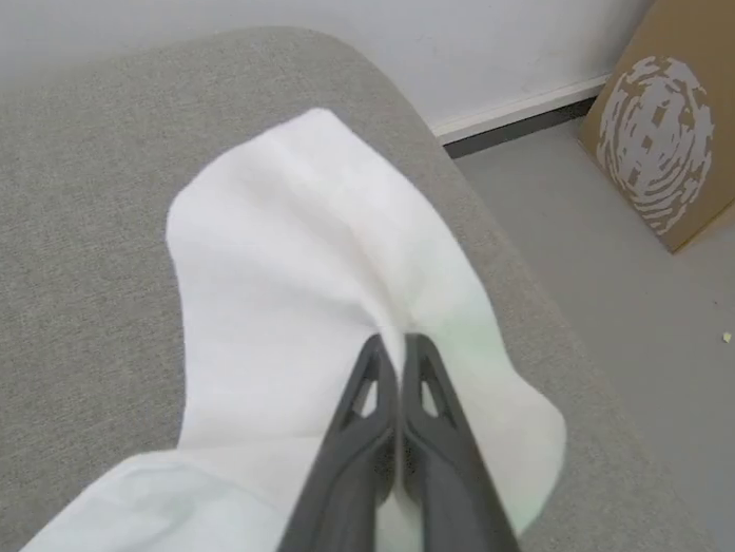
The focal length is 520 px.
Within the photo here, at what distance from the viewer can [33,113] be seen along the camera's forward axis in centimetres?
31.7

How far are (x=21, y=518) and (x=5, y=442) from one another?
32 mm

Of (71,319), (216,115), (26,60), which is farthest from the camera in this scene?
(26,60)

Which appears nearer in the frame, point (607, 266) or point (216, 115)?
point (216, 115)

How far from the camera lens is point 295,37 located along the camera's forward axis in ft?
1.283

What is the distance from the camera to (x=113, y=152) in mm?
303

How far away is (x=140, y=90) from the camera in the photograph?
33.5 cm

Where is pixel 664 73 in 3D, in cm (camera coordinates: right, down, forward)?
(36.6, -25.1, 61.6)

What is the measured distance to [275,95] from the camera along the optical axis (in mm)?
347

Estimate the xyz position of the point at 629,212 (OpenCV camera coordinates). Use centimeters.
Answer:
(37.1, -9.0, 71.6)

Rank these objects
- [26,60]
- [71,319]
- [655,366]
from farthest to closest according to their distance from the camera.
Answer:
[655,366], [26,60], [71,319]

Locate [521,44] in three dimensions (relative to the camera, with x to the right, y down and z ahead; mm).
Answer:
(193, -292, 644)

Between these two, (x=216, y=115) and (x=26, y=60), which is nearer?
(x=216, y=115)

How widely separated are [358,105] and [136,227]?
166mm

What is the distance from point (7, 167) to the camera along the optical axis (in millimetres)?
292

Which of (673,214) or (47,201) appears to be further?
(673,214)

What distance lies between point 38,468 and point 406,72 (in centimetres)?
52.7

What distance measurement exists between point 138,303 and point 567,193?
2.071ft

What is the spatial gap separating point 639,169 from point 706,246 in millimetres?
144

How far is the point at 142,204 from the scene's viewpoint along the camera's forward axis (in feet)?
0.927

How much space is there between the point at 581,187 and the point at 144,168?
0.618 meters

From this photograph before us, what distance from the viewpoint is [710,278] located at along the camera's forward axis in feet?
2.185

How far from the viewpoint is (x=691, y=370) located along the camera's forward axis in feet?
1.988
